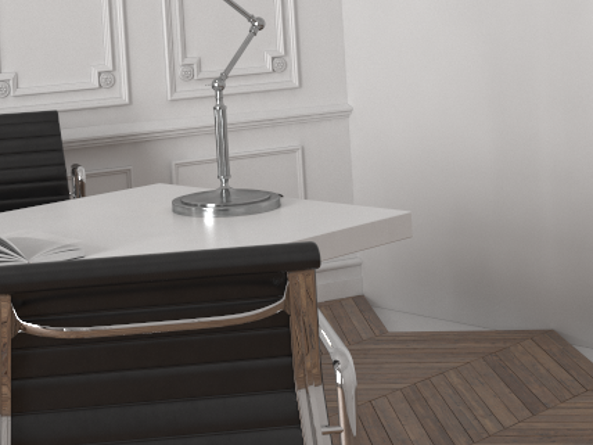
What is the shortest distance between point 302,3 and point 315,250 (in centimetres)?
339

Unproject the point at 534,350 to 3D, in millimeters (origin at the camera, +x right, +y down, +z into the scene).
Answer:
(802, 421, 4460)

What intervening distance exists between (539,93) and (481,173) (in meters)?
0.41

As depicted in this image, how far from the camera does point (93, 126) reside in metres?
4.60

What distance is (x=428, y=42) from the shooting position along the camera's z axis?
484 centimetres

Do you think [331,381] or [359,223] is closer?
[359,223]

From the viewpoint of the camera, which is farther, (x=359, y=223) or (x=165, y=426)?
(x=359, y=223)

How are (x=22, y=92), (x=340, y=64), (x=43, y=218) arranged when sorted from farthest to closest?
(x=340, y=64) > (x=22, y=92) > (x=43, y=218)

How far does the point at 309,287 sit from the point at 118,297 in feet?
0.89

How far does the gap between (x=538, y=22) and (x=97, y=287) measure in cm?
310

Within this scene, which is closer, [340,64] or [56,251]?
[56,251]

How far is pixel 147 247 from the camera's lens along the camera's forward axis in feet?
8.64

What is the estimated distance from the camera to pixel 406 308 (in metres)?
5.16

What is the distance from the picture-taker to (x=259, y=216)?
2.94m

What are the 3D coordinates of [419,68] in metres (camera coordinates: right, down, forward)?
(0.48, -0.61, 4.89)

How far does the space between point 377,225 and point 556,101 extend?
1873mm

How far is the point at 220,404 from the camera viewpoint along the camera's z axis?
1852 mm

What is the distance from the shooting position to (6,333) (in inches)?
67.8

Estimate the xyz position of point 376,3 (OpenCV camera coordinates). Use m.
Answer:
(0.33, -0.88, 4.97)

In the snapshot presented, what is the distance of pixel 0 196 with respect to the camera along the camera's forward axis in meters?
4.06

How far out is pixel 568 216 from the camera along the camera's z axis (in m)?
4.57

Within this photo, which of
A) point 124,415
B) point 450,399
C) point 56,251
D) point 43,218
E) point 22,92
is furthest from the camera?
point 22,92

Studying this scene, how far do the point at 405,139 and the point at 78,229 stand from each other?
7.72 feet
